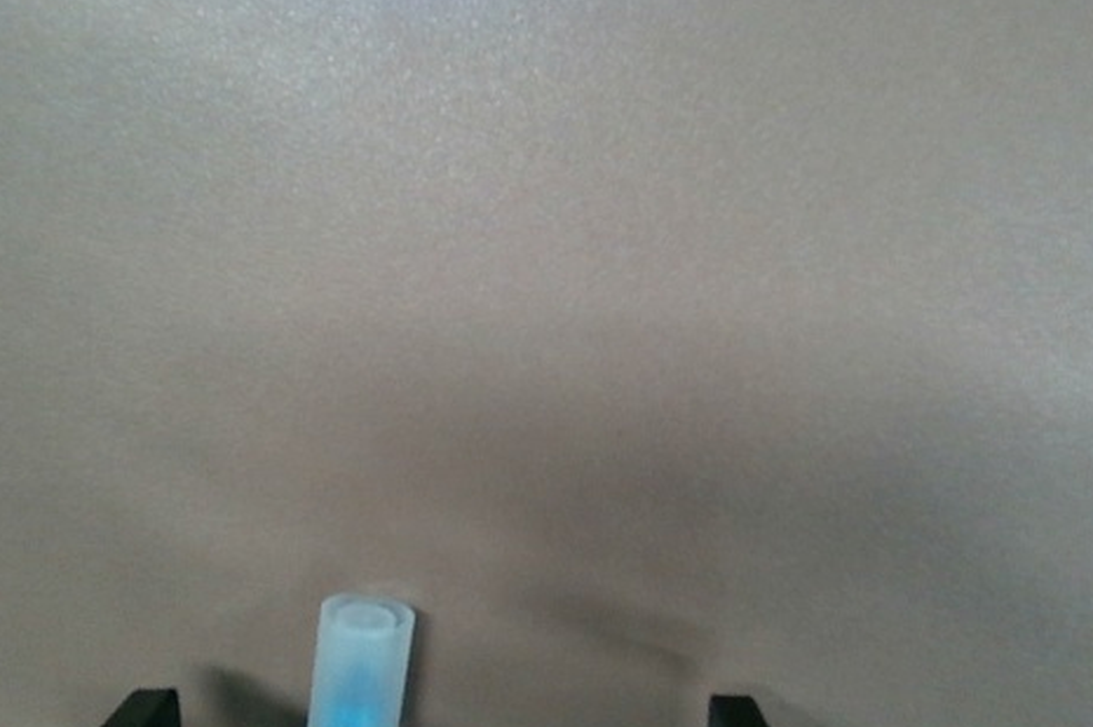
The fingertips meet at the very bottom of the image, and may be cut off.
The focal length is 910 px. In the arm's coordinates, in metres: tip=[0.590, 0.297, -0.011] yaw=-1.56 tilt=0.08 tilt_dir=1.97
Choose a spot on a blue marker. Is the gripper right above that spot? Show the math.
Blue marker: at (364, 632)
Where the gripper would land: (454, 718)
Offset right in the image ≈ -0.013 m
Offset up in the image ≈ 0.021 m
Image right, in the arm's axes = (cos(yaw), sin(yaw)) = (cos(-1.56), sin(-1.56)) = (0.011, -1.000)
Image up, in the arm's axes = (-sin(yaw), cos(yaw)) = (1.000, 0.011)
Move = offset right × image right + offset up × image up = -0.013 × (0.011, -1.000) + 0.021 × (1.000, 0.011) = (0.021, 0.013) m
Goal = tip + move = (0.590, 0.297) + (0.021, 0.013) = (0.611, 0.310) m
Distance to move = √(0.021² + 0.013²) = 0.025 m
Lined up (within 0.02 m)? 0.025 ≥ 0.02, so no
